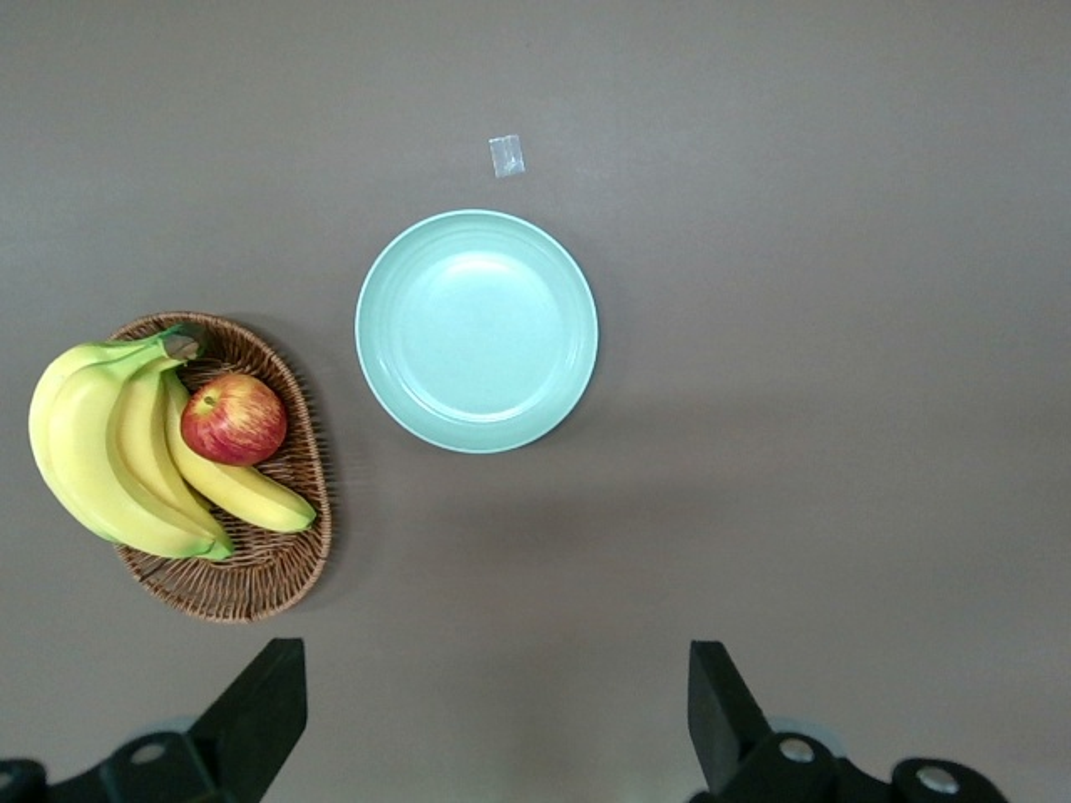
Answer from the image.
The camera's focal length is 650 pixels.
Q: Tell me the width of the red-yellow apple in the real world.
Options: 8 cm | 11 cm | 17 cm | 5 cm
A: 8 cm
Q: The mint-green plate less wide than 11 cm?
Options: No | Yes
A: No
